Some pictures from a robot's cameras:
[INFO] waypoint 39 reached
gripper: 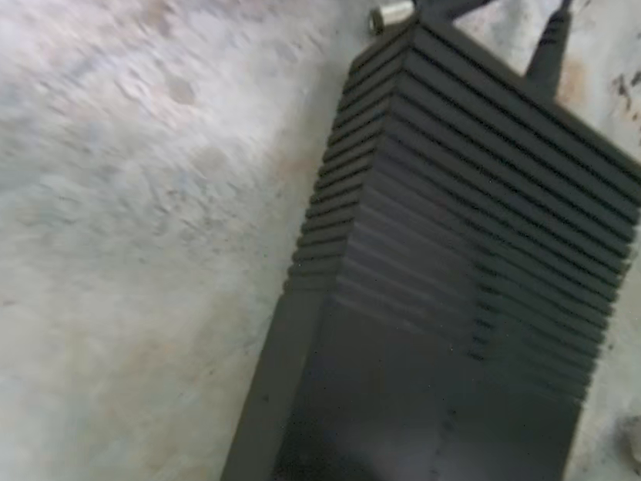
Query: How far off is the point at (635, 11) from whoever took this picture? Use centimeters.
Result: 15.4 cm
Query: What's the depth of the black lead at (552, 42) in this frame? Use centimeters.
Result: 14.1 cm
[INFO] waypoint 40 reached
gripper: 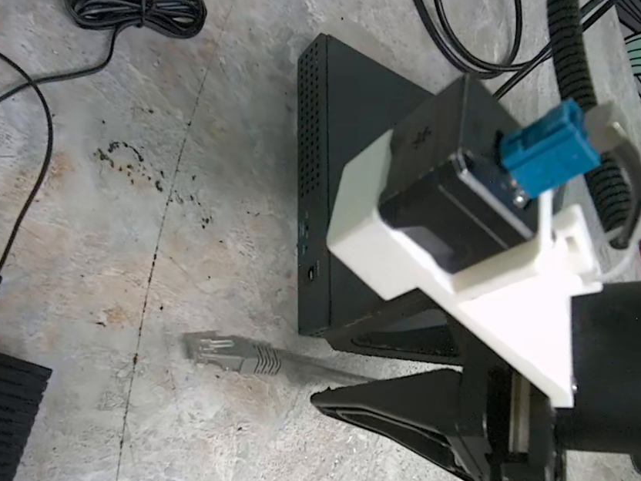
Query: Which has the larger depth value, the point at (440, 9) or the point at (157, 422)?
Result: the point at (440, 9)
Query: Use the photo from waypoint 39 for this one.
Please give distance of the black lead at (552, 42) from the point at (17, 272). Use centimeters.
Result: 13.4 cm
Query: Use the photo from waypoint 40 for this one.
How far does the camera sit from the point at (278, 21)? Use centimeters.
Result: 32.9 cm
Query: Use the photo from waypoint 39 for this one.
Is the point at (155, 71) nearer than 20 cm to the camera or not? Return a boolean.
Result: true
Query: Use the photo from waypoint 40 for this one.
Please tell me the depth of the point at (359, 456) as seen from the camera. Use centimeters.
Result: 26.7 cm
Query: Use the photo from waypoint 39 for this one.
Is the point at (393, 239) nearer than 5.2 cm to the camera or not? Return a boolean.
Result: false
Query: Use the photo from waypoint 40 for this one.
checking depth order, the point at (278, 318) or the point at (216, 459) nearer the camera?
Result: the point at (216, 459)
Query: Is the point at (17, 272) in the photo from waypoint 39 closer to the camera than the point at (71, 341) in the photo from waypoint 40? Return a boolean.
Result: true
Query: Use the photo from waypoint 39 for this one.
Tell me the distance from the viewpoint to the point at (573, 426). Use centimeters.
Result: 10.4 cm
